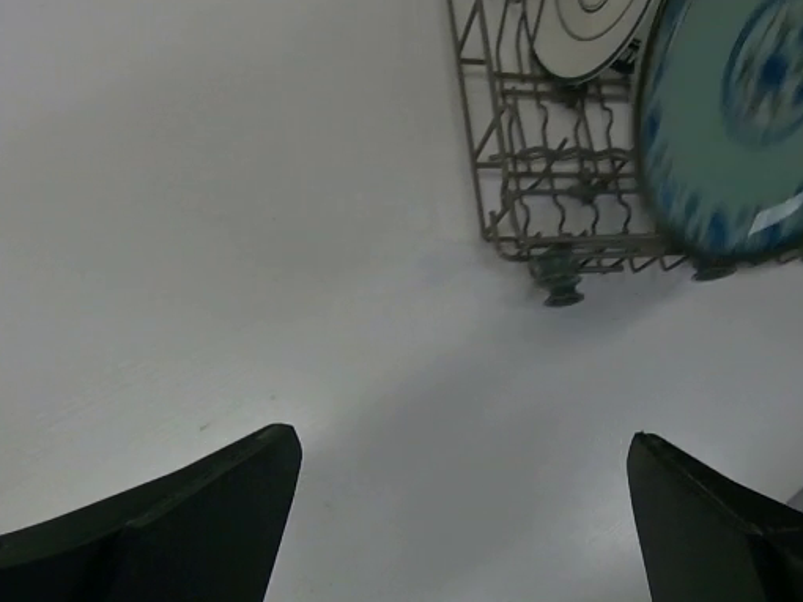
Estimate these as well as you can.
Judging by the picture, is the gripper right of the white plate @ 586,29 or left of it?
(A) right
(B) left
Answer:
(B)
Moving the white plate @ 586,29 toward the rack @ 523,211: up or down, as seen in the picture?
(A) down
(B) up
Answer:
(A)
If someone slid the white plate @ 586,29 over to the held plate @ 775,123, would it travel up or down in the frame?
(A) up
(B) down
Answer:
(B)
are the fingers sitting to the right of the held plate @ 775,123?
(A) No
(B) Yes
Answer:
(A)
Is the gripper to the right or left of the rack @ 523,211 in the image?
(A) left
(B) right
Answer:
(A)
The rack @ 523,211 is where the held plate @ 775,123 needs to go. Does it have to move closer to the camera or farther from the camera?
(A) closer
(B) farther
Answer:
(B)
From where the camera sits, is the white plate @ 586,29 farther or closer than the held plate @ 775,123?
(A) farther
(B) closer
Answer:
(A)
